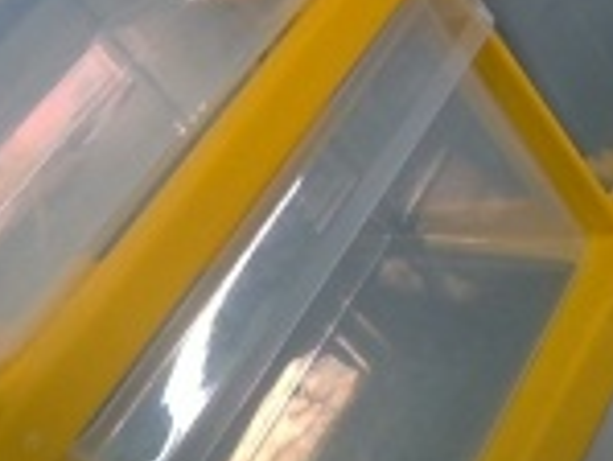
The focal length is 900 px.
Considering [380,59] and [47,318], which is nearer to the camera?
[47,318]

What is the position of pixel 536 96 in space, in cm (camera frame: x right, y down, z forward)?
(4.9, -2.9, 20.4)

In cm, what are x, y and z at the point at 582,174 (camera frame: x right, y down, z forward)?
(6.0, -1.3, 21.3)

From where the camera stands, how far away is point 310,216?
0.524 ft

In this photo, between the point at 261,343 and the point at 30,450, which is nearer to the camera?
the point at 30,450

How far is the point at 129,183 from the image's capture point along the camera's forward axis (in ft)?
0.491

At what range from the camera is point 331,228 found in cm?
16.0

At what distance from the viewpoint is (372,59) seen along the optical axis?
0.174 meters

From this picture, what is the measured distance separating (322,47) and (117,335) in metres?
0.065

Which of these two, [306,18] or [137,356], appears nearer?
[137,356]

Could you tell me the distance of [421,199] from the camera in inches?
7.52

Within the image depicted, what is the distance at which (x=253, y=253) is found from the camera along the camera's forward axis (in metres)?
0.154

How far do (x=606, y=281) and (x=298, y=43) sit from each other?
0.317 feet

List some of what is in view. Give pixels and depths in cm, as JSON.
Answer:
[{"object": "yellow organizer", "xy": [265, 158], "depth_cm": 15.6}]

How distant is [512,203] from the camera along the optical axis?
0.207m

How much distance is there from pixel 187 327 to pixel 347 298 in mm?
42

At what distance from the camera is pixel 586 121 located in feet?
0.724

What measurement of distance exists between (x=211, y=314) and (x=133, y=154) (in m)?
0.030
